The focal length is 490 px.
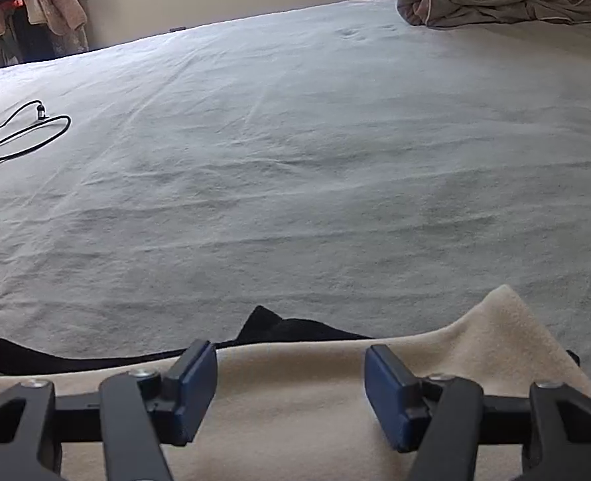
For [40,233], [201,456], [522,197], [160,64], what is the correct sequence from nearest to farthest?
1. [201,456]
2. [522,197]
3. [40,233]
4. [160,64]

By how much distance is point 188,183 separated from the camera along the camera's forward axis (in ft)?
1.277

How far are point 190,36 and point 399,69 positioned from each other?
79.3cm

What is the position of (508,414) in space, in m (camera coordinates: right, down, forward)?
(0.041, 0.033, 0.084)

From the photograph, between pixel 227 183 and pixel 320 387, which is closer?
pixel 320 387

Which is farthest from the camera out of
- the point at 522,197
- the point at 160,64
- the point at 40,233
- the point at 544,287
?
the point at 160,64

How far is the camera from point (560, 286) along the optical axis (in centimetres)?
21.8

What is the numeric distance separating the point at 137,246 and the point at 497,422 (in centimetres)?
28.1

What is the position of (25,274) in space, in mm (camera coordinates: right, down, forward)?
(-190, 25, 309)

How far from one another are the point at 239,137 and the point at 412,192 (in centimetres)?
20.0

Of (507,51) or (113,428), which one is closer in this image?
(113,428)

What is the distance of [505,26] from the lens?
732mm

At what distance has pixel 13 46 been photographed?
6.843 feet

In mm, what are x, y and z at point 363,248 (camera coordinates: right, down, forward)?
(38, 5, 277)

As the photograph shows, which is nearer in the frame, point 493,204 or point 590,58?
point 493,204

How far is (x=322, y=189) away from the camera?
349 millimetres

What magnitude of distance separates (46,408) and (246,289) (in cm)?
18.9

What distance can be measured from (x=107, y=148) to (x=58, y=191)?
3.70 inches

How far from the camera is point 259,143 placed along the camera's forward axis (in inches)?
17.15

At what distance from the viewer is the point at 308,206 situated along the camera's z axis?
326 mm

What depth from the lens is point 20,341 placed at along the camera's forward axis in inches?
9.86

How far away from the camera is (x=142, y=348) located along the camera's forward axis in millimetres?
235

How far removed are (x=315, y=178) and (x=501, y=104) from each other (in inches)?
8.16
